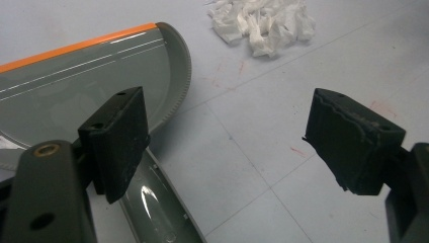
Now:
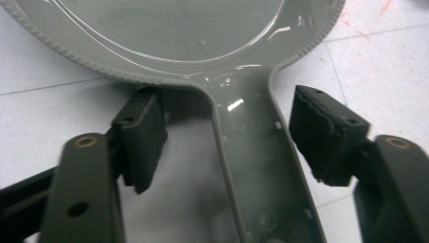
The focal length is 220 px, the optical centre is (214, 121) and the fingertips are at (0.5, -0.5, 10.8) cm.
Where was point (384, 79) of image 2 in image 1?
[254, 112]
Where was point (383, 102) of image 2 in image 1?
[258, 127]
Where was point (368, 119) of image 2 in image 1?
[251, 142]
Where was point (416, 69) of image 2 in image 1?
[274, 98]
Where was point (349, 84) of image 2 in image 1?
[229, 123]
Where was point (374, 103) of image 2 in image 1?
[252, 130]
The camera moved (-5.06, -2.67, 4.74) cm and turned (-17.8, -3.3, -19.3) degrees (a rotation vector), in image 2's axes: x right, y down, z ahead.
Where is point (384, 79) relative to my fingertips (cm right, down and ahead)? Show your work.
Same point in image 1: (254, 112)
Lens distortion: small
Corrected for the turn = (254, 112) rotated by (17.8, 3.3, 19.3) degrees = (282, 59)
Disparity in x = 282 - 384 = -102 px
Pixels from centre = 282 - 214 = 68 px
Depth = (focal length · move right - pixels from centre · move ahead) / disparity = (220 · (-5.06) - 68 · 4.74) / (-102) = (-1113.2 - 322.32) / (-102) = -1435.52 / (-102) = 14.1 cm
Right of the camera ≈ 11.1 cm
Down from the camera ≈ -2.7 cm
From the fingertips = (right, down, depth) - fingertips = (11.1, -2.7, 14.1) - (0.5, -0.5, 10.8) = (10.6, -2.2, 3.3) cm
Would closing now pinch that exact spot? no
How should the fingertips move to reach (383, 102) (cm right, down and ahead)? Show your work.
Same point in image 1: (258, 127)
Lens distortion: small
Corrected for the turn = (258, 127) rotated by (17.8, 3.3, 19.3) degrees = (280, 75)
Disparity in x = 280 - 383 = -103 px
Pixels from centre = 280 - 214 = 66 px
Depth = (focal length · move right - pixels from centre · move ahead) / disparity = (220 · (-5.06) - 66 · 4.74) / (-103) = (-1113.2 - 312.84) / (-103) = -1426.04 / (-103) = 13.8 cm
Right of the camera = (x - centre x) · depth / focal length = (383 - 214) · 13.8 / 220 = 10.6 cm
Down from the camera = (y - centre y) · depth / focal length = (102 - 121) · 13.8 / 220 = -1.2 cm
From the fingertips = (right, down, depth) - fingertips = (10.6, -1.2, 13.8) - (0.5, -0.5, 10.8) = (10.1, -0.7, 3.0) cm
Would closing now pinch that exact spot? no
